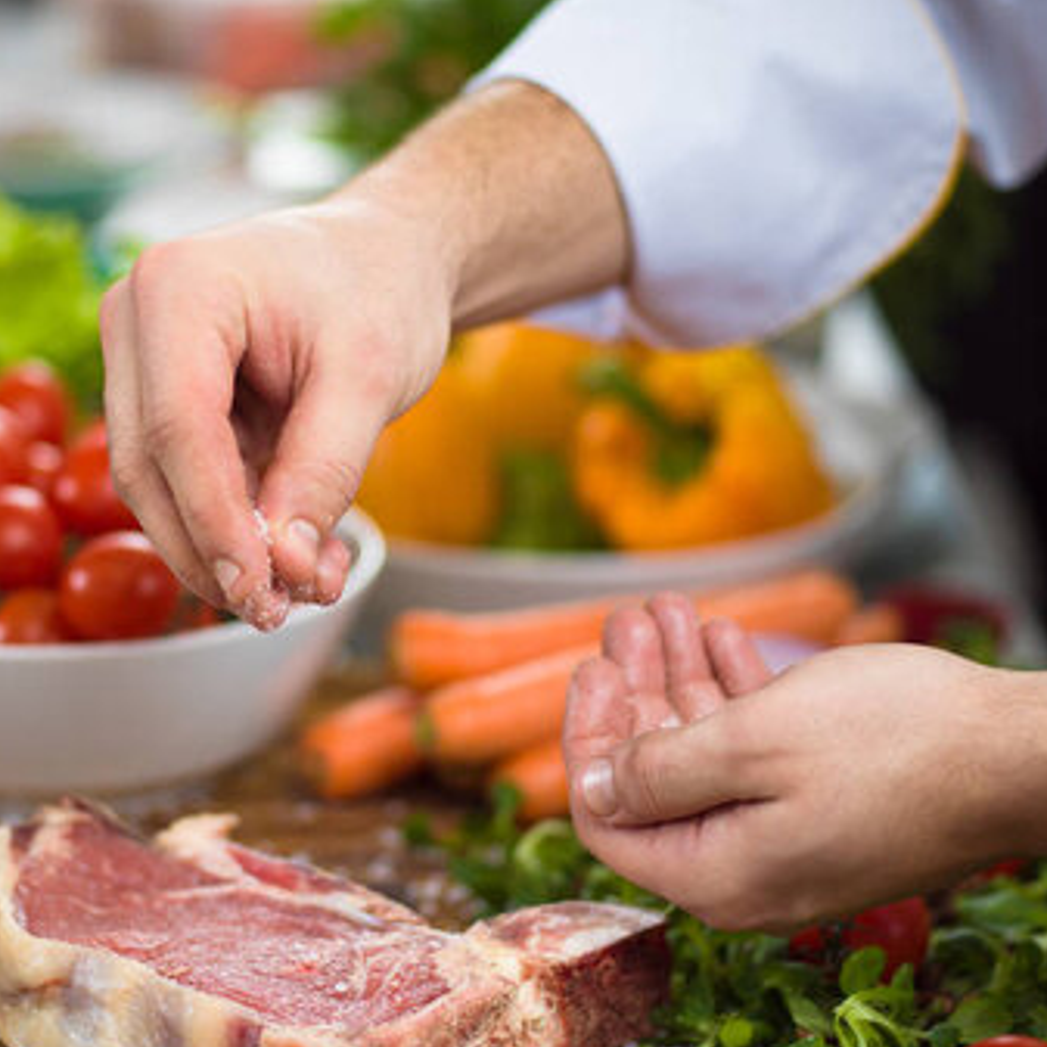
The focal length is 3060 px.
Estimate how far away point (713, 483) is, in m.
1.258
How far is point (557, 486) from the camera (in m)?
1.311
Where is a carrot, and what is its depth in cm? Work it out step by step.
Location: (582, 626)
Endpoints: (389, 650), (855, 601)
Apparent span = √((855 − 389)² + (650 − 601)²) = 469 px
Real span ≈ 17.6 cm
Distance = focal length × real span ÷ apparent span = 3060 × 17.6 ÷ 469 = 114.8 cm
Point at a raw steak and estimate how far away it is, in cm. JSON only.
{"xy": [287, 995], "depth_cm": 91.6}
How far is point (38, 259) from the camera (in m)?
1.287
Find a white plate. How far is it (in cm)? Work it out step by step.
Location: (557, 579)
Endpoints: (371, 616), (924, 430)
Apparent span = √((924 − 371)² + (616 − 430)²) = 583 px
Real span ≈ 23.8 cm
Distance = focal length × real span ÷ apparent span = 3060 × 23.8 ÷ 583 = 124.9 cm
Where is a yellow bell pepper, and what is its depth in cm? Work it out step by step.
Location: (694, 452)
Endpoints: (573, 442), (818, 464)
Apparent span = √((818 − 573)² + (464 − 442)²) = 246 px
Real span ≈ 10.3 cm
Distance = focal length × real span ÷ apparent span = 3060 × 10.3 ÷ 246 = 128.1 cm
